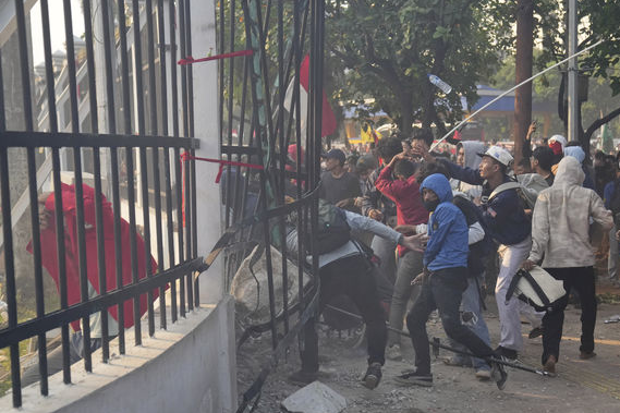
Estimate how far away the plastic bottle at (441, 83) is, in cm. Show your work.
Opposite edges: (428, 75), (451, 92)
Actual size ≈ 36.8 cm
Size in pixels = √((451 - 428)² + (92 - 75)²) = 29 px
Focal length ≈ 880 px
Distance from the camera = focal length · actual size / size in pixels = 880 · 36.8 / 29 = 1116.7 cm
